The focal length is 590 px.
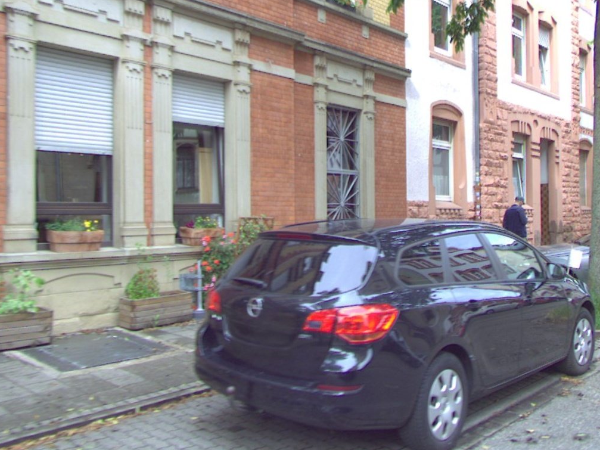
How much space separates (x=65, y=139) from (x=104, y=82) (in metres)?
0.91

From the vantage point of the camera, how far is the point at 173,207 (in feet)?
27.9

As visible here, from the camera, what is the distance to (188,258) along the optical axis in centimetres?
840

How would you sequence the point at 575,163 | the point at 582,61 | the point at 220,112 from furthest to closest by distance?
the point at 582,61
the point at 575,163
the point at 220,112

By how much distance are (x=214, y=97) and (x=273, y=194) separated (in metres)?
1.77

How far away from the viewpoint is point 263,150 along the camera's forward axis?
9.47 metres

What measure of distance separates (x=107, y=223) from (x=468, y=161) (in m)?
9.56

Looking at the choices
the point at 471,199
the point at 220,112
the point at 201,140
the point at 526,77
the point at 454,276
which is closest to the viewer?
the point at 454,276

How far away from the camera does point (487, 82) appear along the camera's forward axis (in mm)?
14771

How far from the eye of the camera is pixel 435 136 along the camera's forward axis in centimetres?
1468

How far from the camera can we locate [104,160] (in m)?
7.97

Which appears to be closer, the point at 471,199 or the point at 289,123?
the point at 289,123

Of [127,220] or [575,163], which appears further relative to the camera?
[575,163]

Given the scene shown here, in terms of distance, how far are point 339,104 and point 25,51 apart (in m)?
5.91

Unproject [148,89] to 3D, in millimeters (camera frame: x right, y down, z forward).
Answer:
(-2051, -1763, 7923)

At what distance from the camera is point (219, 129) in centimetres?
932

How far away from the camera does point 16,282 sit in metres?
6.59

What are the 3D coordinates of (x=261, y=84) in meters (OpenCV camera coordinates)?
(-0.63, -2.18, 9.44)

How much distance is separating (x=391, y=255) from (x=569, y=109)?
57.5 ft

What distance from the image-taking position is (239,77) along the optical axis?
29.6ft

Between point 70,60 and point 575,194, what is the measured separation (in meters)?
16.7

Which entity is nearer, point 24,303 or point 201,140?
point 24,303

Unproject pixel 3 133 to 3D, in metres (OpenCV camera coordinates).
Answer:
(-3.34, -0.99, 6.58)
